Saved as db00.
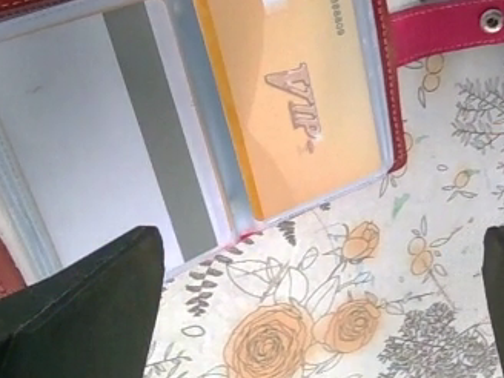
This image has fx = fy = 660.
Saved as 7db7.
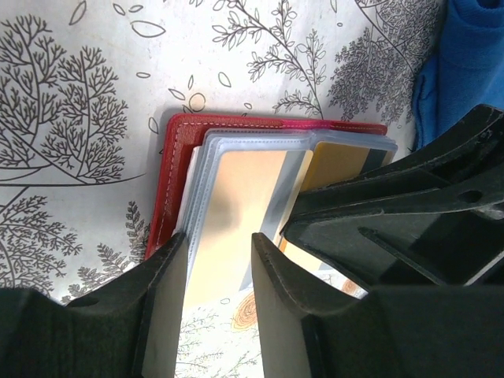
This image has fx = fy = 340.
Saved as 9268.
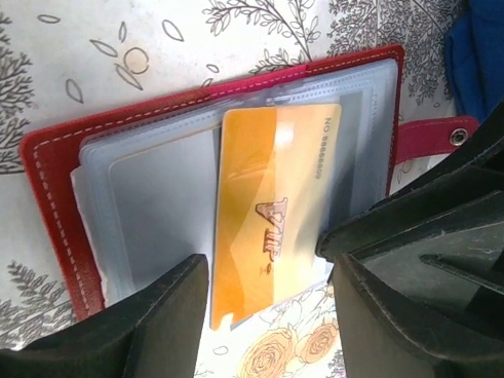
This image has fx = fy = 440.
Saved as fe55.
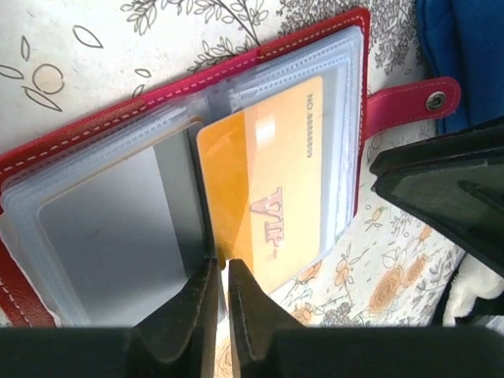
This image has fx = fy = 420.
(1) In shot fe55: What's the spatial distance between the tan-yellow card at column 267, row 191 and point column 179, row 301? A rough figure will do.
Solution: about 6 centimetres
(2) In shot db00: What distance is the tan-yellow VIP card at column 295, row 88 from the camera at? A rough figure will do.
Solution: about 22 centimetres
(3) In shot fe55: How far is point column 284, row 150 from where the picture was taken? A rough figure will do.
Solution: about 15 centimetres
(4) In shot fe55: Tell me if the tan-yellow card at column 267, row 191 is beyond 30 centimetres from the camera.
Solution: no
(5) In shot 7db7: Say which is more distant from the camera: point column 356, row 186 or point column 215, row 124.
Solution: point column 356, row 186
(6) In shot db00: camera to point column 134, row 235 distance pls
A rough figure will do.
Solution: about 14 centimetres
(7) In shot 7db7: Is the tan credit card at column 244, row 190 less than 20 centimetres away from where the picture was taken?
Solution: yes
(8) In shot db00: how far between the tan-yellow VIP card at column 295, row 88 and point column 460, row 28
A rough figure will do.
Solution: about 8 centimetres
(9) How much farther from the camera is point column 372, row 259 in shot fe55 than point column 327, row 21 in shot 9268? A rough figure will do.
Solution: 11 centimetres
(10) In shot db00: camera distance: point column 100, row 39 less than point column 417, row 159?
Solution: yes
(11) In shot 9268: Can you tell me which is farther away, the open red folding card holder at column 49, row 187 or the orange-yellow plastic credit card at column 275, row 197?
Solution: the orange-yellow plastic credit card
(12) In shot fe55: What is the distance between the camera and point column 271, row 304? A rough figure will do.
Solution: about 10 centimetres
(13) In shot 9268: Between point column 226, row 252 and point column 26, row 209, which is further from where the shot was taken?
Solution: point column 226, row 252
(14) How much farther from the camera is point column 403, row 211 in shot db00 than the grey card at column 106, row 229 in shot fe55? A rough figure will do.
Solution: 17 centimetres
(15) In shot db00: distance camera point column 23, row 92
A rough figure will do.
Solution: about 19 centimetres
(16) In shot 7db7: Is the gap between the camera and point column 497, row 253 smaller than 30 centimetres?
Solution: yes
